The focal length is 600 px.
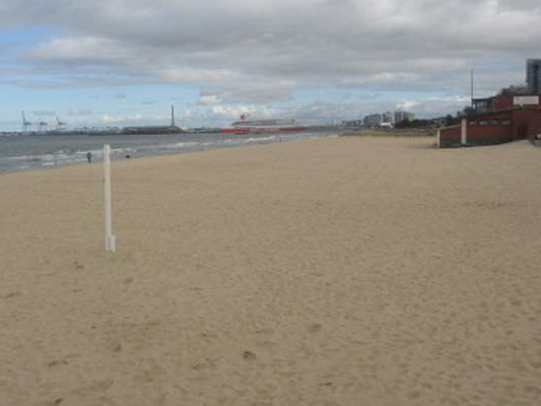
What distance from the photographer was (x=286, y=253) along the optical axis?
8952 millimetres

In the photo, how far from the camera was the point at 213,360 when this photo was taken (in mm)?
4978

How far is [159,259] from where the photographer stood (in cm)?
867

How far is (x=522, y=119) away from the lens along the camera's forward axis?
4697 cm

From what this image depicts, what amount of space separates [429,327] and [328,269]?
238 centimetres

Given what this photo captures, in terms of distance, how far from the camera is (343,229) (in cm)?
1079

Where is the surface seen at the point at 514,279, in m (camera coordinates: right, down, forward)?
(2.89, 0.91, 7.25)

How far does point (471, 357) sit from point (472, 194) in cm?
1123

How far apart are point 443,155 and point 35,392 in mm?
32465

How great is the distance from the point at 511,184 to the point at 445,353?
13.8 meters

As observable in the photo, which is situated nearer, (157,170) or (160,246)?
(160,246)

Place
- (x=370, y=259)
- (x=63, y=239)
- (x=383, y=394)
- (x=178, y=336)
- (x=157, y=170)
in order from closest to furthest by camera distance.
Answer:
(x=383, y=394), (x=178, y=336), (x=370, y=259), (x=63, y=239), (x=157, y=170)

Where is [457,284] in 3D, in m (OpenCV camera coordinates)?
(2.17, 0.95, 7.10)

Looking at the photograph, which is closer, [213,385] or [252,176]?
[213,385]

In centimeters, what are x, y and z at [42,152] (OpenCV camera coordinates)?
(-2473, -543, 6454)

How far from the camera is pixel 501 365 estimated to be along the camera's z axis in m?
4.77

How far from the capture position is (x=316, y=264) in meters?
8.23

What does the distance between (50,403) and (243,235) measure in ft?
20.6

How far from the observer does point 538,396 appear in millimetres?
4262

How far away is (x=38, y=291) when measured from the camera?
7.04m

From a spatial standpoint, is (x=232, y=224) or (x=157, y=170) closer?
(x=232, y=224)

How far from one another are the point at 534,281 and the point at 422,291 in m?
1.40

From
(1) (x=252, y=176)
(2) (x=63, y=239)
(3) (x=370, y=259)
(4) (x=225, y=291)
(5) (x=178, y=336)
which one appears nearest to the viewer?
(5) (x=178, y=336)
